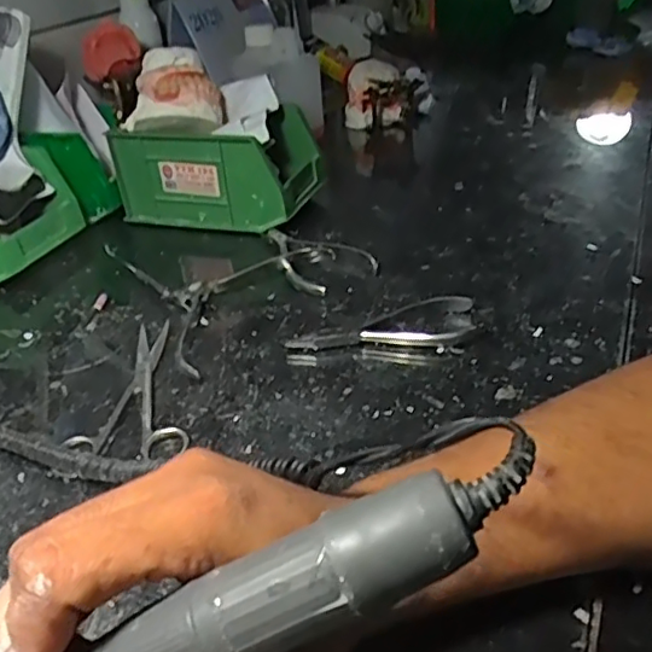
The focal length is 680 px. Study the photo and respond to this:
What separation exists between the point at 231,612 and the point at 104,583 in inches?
1.33

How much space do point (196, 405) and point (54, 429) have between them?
0.080m

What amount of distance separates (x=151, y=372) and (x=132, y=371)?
1.4 centimetres

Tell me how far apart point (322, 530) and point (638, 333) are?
0.321 meters

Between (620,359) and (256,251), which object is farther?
(256,251)

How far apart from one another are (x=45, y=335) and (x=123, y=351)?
0.073 metres

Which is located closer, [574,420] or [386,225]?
[574,420]

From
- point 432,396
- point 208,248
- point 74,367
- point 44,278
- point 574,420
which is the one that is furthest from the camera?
point 208,248

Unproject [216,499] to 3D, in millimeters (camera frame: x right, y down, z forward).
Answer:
(-31, 49, 195)

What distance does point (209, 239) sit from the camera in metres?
0.625

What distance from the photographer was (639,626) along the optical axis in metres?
0.266

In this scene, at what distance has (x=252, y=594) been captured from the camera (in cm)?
17.4

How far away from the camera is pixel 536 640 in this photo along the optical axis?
0.868 feet

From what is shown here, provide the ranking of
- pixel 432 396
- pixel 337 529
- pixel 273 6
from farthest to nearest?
1. pixel 273 6
2. pixel 432 396
3. pixel 337 529

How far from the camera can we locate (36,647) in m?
0.174

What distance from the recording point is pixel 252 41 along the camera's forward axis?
792 mm

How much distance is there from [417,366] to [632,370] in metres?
0.144

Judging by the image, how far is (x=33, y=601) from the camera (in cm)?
17.1

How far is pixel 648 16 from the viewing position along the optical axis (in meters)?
1.287

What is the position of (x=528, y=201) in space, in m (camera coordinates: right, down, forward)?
(0.181, -0.112, 0.614)

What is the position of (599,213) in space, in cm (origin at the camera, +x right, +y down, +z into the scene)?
(23.2, -9.6, 58.1)

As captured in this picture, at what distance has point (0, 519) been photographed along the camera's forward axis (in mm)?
338
